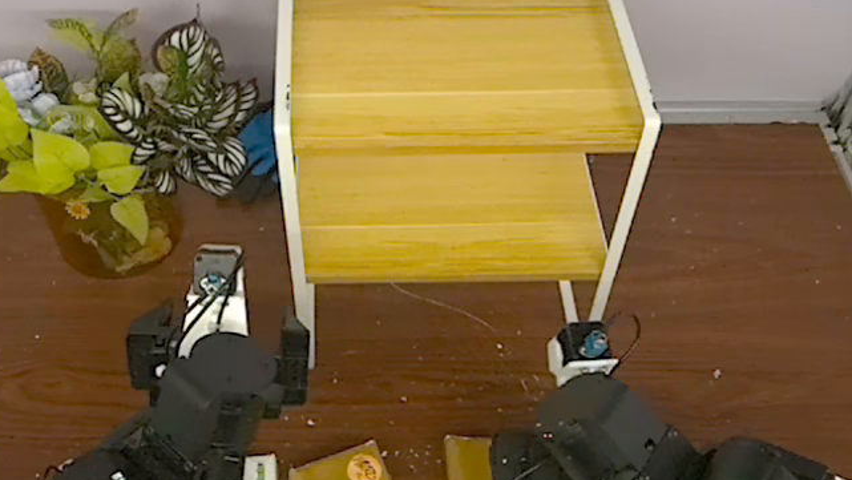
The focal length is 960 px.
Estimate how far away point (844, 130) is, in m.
1.26
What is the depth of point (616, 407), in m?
0.59
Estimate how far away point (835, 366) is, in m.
1.01
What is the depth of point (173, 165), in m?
0.88
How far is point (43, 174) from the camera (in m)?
0.90
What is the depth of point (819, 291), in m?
1.07
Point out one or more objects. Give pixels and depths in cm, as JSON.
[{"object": "potted plant in glass vase", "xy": [110, 124], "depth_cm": 85.0}, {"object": "wooden two-tier shelf white frame", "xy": [445, 137], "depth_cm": 76.4}, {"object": "blue object behind shelf", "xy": [262, 158], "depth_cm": 115.4}]
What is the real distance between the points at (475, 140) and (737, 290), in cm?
49.7
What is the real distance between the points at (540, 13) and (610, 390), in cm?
38.1
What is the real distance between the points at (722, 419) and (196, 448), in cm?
61.1
